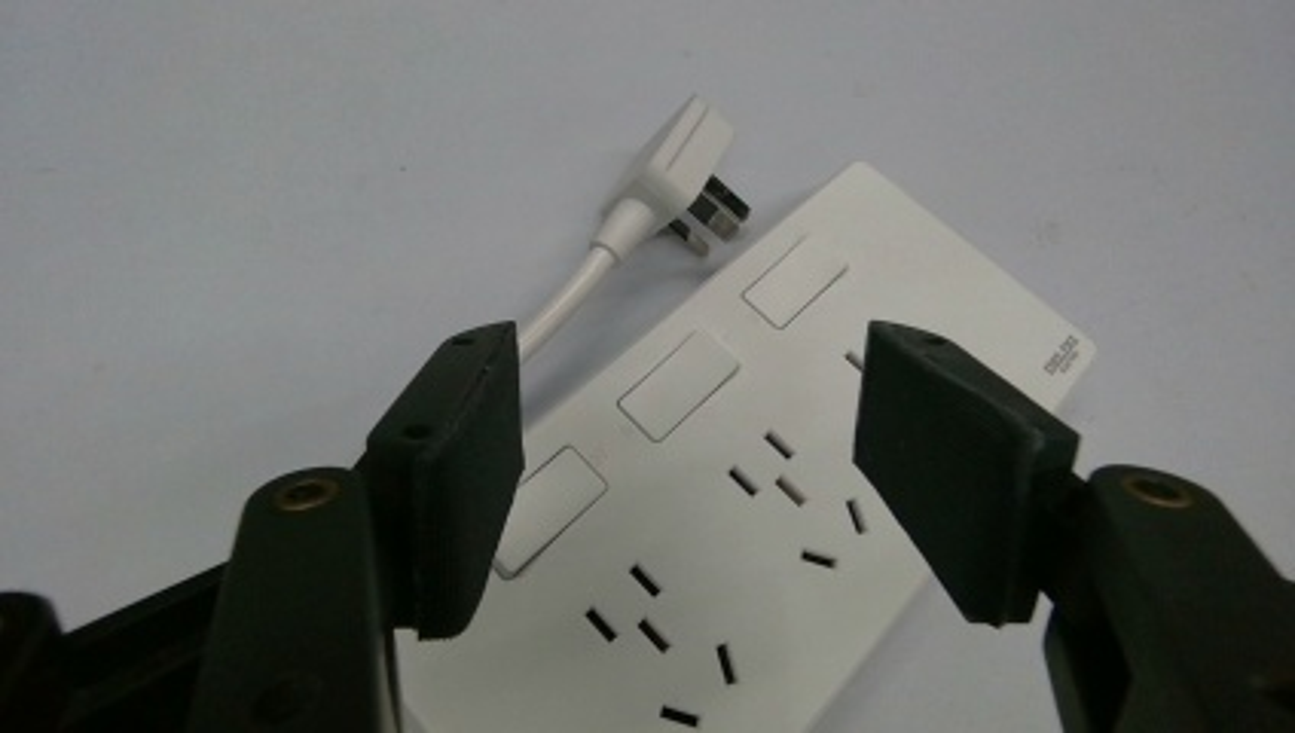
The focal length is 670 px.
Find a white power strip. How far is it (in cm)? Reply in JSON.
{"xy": [713, 569], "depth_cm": 14.3}
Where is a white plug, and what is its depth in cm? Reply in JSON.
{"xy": [673, 190], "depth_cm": 17.8}
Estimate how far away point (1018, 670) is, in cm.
16.4
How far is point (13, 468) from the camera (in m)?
0.16
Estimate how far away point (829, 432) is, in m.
0.16
